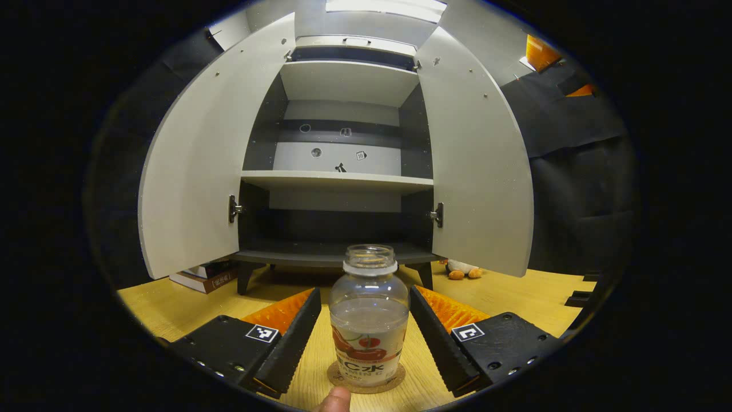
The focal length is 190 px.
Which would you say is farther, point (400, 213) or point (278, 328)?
point (400, 213)

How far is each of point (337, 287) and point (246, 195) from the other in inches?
15.17

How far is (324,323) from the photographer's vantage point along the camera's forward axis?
313mm

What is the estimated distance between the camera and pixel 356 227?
64.4 cm

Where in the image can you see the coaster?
(368, 388)

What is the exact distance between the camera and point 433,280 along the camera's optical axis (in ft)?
1.752

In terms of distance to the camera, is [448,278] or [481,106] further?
[448,278]

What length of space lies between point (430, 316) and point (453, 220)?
0.975 ft

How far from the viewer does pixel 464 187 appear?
12.62 inches

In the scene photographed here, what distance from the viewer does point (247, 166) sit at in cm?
36.8

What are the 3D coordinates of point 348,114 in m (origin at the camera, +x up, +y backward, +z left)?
(0.430, -0.643, 0.085)

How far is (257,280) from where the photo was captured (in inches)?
17.81

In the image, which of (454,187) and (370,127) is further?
(370,127)

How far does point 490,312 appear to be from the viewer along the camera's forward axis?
0.289m

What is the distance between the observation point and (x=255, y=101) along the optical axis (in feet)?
0.943

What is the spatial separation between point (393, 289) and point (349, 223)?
53.3cm

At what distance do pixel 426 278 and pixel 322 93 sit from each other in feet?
2.626

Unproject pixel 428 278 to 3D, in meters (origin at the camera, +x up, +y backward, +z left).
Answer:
(-0.205, -0.436, -0.151)
